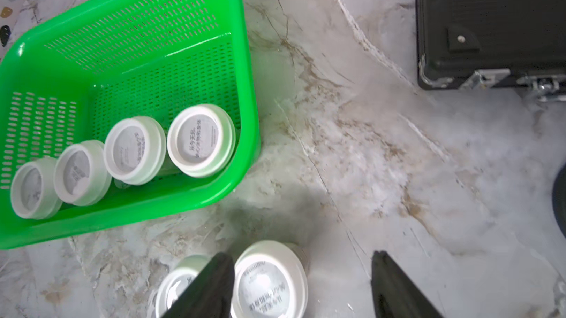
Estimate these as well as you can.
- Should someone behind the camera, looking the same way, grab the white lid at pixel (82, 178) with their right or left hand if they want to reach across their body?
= right
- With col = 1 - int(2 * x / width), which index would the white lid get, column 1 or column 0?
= column 1
